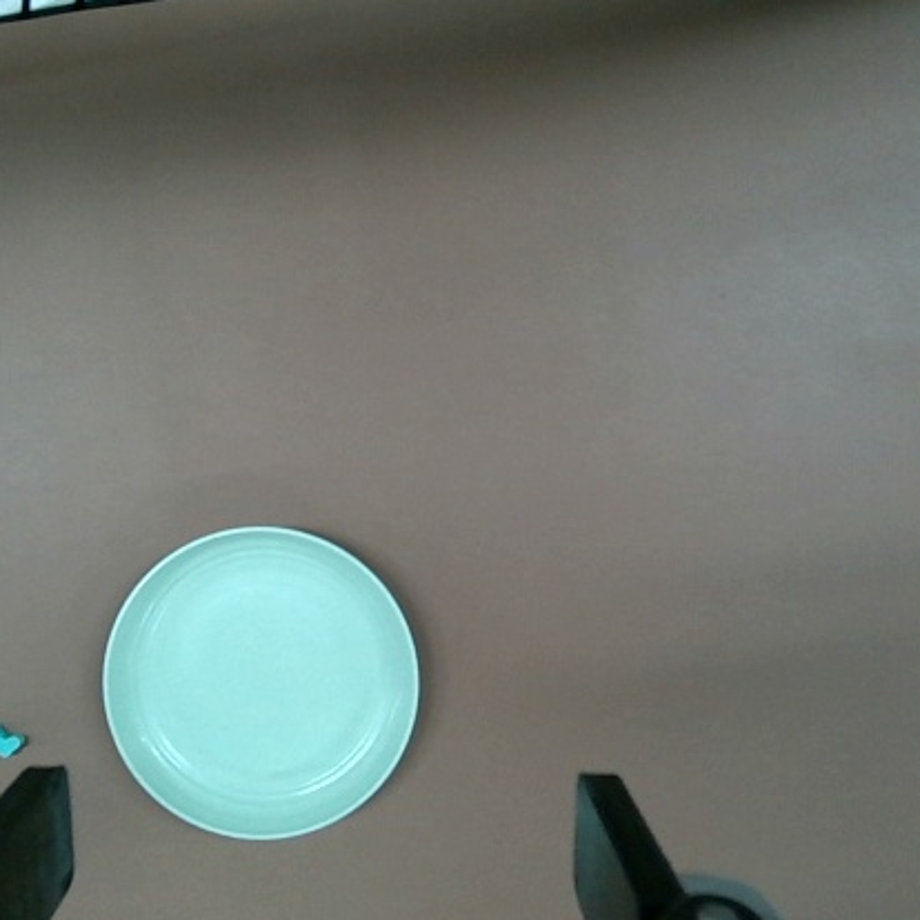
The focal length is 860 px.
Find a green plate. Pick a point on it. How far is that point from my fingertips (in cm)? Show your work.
Where the fingertips would meet: pixel (331, 792), depth ≈ 16.4 cm
Green plate: pixel (261, 678), depth ≈ 56.1 cm
Ahead = object depth − fingertip depth = 56.1 − 16.4 = 39.7 cm
Right of the fingertips ≈ -7.2 cm
Down from the fingertips ≈ 7.1 cm
Straight-line distance = √(ahead² + right² + down²) = √(39.7² + (-7.2)² + 7.1²) = 41.0 cm
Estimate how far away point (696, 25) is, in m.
0.557
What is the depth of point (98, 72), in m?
0.558
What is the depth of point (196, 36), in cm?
55.8
